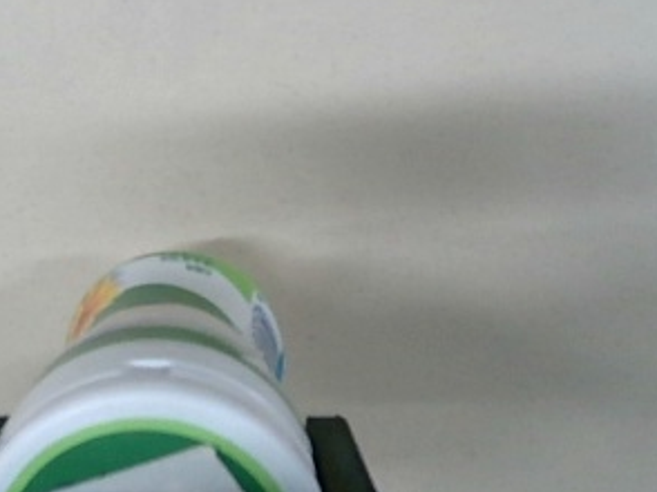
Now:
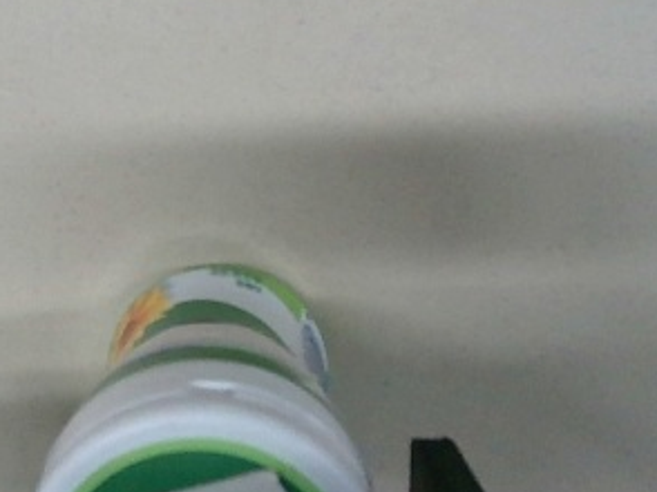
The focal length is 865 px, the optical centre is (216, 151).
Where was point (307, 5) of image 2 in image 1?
[220, 18]
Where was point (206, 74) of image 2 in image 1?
[139, 81]
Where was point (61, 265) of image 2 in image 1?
[26, 250]
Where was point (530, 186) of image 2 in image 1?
[422, 161]
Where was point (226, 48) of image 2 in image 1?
[154, 58]
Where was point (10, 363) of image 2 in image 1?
out of view
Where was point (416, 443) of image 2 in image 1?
on the gripper
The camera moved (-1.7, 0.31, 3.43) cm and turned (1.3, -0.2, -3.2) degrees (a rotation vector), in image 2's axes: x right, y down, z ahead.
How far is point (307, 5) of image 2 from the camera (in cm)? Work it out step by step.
Match in image 1: (220, 18)
Lens distortion: small
Without the rotation = (220, 18) rotated by (-1.3, 0.2, 3.2) degrees = (230, 39)
Shift in x = 230 - 307 = -77 px
Pixels from centre = 230 - 216 = 14 px
Depth = (focal length * move right - pixels from centre * move ahead) / shift = (865 * (-1.7) - 14 * 3.43) / (-77) = (-1470.5 - 48.02) / (-77) = -1518.52 / (-77) = 19.7 cm
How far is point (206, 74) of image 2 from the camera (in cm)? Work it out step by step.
Match in image 1: (139, 81)
Lens distortion: small
Without the rotation = (139, 81) rotated by (-1.3, 0.2, 3.2) degrees = (146, 97)
Shift in x = 146 - 206 = -60 px
Pixels from centre = 146 - 216 = -70 px
Depth = (focal length * move right - pixels from centre * move ahead) / shift = (865 * (-1.7) - (-70) * 3.43) / (-60) = (-1470.5 - (-240.1)) / (-60) = -1230.4 / (-60) = 20.5 cm
